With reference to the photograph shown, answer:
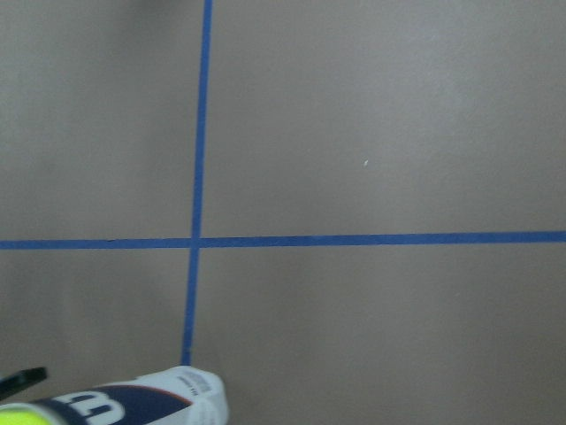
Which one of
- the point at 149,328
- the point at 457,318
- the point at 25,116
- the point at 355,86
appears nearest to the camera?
the point at 457,318

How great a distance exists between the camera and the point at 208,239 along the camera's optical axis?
403mm

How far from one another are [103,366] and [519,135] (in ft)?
1.499

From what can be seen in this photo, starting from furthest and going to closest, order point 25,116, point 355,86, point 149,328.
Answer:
point 25,116 → point 355,86 → point 149,328

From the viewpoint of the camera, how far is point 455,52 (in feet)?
1.369

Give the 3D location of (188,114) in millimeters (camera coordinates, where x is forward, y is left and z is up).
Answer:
(431, 100, 102)

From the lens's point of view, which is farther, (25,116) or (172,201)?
(25,116)

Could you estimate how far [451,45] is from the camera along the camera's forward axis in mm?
419

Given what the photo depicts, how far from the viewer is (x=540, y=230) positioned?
37.6cm

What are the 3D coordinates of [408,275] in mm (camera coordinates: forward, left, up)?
(379, -116, -60)

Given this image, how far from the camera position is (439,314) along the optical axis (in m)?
0.370

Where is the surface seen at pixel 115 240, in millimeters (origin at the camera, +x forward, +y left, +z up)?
(411, 169, -30)

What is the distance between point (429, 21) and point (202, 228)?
31.8cm

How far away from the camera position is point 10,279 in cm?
41.4

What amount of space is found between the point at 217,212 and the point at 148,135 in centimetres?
11.5

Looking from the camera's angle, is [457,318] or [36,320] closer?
[457,318]

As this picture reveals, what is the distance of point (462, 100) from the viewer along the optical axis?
1.335ft

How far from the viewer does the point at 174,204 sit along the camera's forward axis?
41.3 centimetres

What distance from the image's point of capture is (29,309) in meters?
0.406

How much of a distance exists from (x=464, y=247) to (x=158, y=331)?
299mm

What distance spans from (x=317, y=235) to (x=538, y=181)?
8.43 inches

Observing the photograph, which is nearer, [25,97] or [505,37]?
[505,37]

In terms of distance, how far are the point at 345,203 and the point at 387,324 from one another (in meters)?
0.119
